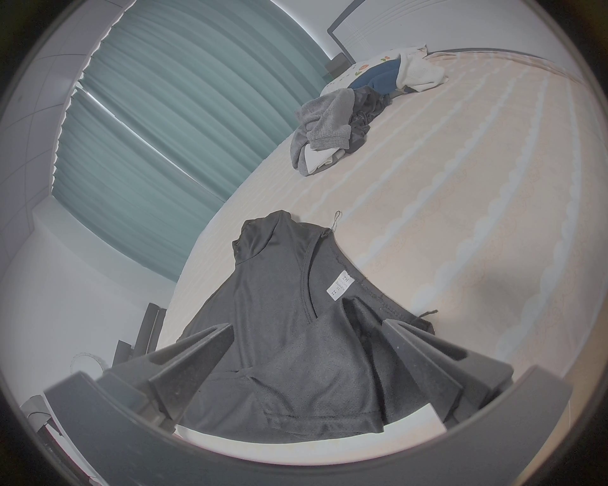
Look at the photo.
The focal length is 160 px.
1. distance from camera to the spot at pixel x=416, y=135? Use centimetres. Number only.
21.6
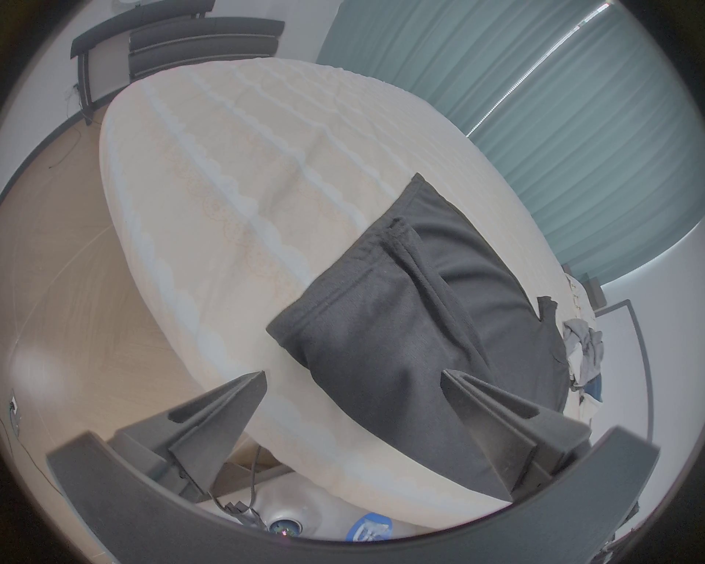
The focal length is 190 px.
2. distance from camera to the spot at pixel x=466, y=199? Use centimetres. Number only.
31.7
